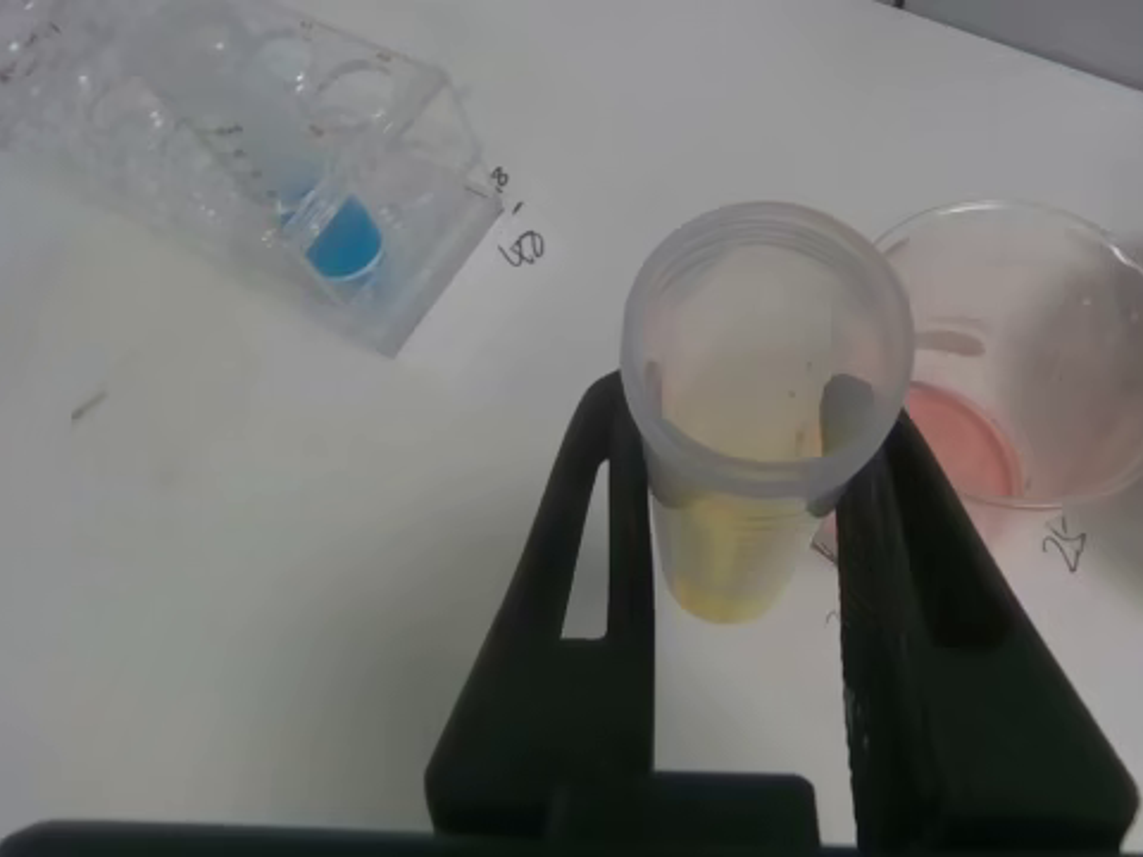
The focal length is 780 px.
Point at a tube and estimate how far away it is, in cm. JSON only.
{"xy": [346, 239], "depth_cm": 27.6}
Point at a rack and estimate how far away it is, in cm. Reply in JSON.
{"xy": [182, 108], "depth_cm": 21.6}
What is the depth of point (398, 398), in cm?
29.9
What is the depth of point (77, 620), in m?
0.273
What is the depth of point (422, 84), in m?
0.266
